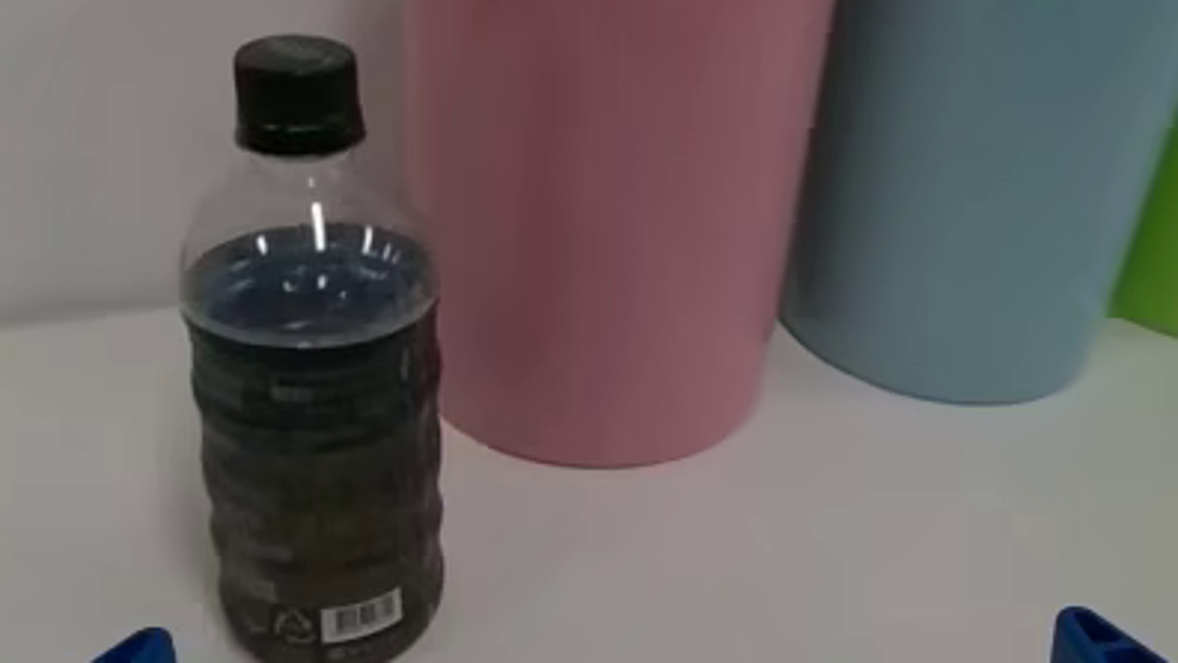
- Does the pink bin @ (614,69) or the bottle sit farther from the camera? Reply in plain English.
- Seen from the camera, of the pink bin @ (614,69) and the bottle the further one is the pink bin.
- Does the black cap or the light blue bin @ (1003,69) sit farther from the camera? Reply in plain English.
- Seen from the camera, of the black cap and the light blue bin @ (1003,69) the further one is the light blue bin.
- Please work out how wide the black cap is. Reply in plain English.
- A gripper closing on the black cap needs an opening of about 28 millimeters.
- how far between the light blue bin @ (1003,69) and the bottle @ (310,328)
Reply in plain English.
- Measured in 3D, the distance from the light blue bin @ (1003,69) to the bottle @ (310,328) is 267 millimeters.
